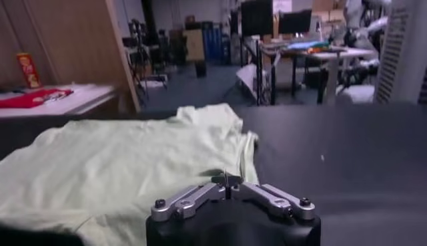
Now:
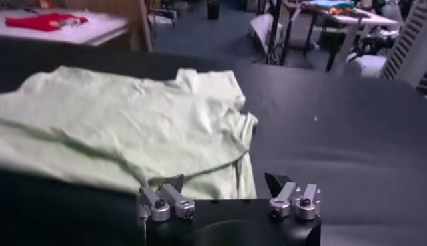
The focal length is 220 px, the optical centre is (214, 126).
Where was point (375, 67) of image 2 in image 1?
[365, 95]
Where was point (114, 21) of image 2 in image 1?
[100, 89]
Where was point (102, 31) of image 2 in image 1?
[88, 99]
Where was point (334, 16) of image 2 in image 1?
[313, 54]
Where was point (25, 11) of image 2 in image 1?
[13, 93]
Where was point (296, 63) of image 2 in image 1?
[287, 103]
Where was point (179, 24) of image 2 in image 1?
[170, 85]
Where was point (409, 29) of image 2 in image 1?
[389, 54]
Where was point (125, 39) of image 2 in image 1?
[113, 104]
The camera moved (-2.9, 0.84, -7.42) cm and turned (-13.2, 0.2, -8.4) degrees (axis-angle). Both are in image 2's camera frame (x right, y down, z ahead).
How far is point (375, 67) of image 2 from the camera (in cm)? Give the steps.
Same point in image 1: (365, 95)
Lens distortion: small
Without the rotation = (365, 95) rotated by (13.2, -0.2, 8.4) degrees = (378, 65)
Parallax in x = 378 - 375 = 3 px, too small to triangulate
Estimated depth ≈ 232.1 cm
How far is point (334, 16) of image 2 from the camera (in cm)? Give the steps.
Same point in image 1: (313, 54)
Lens distortion: small
Without the rotation = (313, 54) rotated by (13.2, -0.2, 8.4) degrees = (337, 10)
Parallax in y = 10 - 16 = -6 px, too small to triangulate
Estimated depth ≈ 140.3 cm
